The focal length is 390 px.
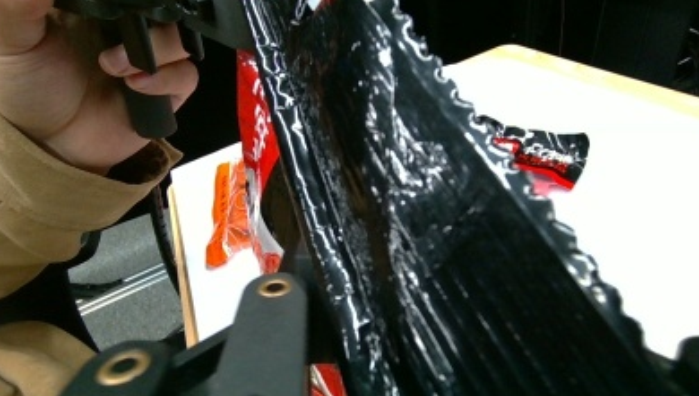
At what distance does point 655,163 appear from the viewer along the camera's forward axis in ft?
1.136

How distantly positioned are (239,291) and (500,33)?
1.544 metres

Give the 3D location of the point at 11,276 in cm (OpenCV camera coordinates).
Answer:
(-27.4, 6.4, 31.7)

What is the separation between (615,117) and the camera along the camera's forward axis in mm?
410

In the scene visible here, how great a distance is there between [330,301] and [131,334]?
134.2cm

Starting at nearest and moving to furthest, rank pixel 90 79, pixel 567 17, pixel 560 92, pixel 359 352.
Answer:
pixel 359 352 < pixel 90 79 < pixel 560 92 < pixel 567 17

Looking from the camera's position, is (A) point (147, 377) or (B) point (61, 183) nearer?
(A) point (147, 377)

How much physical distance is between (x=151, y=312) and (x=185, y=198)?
0.954 metres

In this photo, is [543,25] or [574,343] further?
[543,25]

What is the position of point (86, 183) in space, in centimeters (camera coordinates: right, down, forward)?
(-16.5, -0.9, 24.5)

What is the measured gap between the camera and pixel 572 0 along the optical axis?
4.244ft

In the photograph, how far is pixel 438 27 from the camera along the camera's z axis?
4.641ft

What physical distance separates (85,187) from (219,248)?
138 mm

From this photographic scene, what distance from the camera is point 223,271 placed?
35.4 cm

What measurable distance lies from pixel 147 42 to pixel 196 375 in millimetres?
152

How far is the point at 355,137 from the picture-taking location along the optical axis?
77 mm

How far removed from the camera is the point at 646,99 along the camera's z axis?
0.434 metres

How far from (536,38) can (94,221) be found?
60.37 inches

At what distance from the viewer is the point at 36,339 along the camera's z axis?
14.46 inches

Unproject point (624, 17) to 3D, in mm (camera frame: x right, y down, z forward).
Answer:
(960, -632, 1333)

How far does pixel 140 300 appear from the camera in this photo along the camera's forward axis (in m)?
1.275

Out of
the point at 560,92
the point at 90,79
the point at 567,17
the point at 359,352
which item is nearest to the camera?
the point at 359,352

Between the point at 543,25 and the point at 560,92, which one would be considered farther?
the point at 543,25
